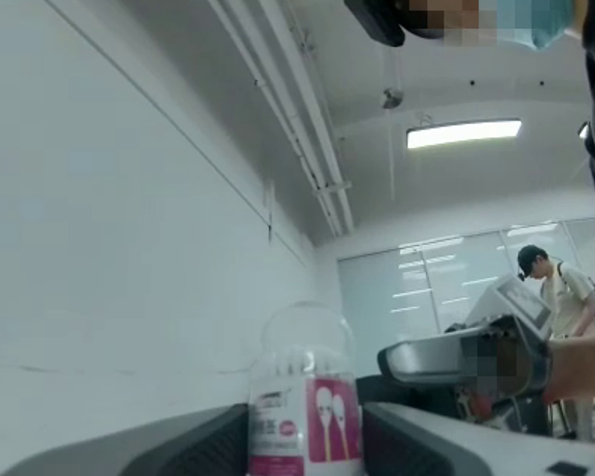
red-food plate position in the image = Not in the image
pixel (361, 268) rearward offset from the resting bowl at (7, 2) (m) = No resting bowl in view
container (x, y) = (307, 443)
